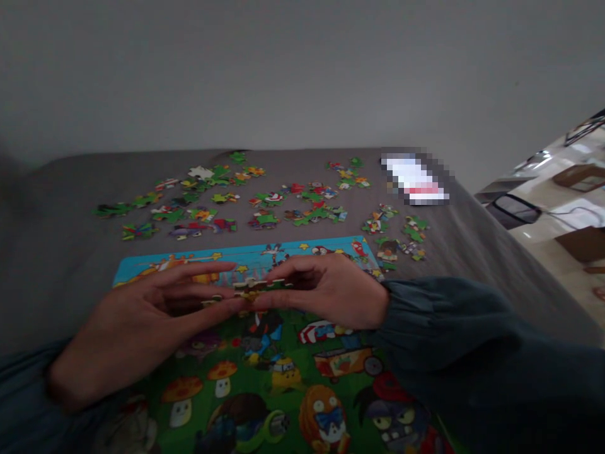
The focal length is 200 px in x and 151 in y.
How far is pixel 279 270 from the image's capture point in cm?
18.3

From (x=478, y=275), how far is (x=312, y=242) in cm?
23.5

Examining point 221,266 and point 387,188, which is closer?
point 221,266

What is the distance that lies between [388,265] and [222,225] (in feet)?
0.771

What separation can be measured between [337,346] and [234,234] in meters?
0.205

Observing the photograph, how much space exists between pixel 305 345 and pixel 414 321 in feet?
0.377

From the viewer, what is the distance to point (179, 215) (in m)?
0.278

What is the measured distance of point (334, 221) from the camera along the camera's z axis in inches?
11.93

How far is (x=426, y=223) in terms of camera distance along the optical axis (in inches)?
12.62

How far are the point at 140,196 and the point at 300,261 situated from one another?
0.873ft

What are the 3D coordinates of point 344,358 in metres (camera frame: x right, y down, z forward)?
(0.041, 0.170, 0.193)

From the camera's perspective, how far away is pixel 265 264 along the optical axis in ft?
0.817

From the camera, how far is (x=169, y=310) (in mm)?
176

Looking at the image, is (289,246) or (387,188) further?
(387,188)

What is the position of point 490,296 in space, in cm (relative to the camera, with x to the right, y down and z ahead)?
(15.4, 7.6, 15.9)

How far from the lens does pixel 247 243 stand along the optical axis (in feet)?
0.877

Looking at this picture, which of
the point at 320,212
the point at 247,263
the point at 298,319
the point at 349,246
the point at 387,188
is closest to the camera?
the point at 298,319

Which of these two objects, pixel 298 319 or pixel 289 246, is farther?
pixel 289 246

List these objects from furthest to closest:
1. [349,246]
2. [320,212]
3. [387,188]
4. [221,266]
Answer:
[387,188] > [320,212] > [349,246] > [221,266]

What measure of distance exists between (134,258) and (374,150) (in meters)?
0.471

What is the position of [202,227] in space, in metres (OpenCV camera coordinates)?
(-0.132, 0.001, 0.274)

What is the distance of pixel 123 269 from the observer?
0.231 metres

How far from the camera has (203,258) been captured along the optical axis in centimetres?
24.6
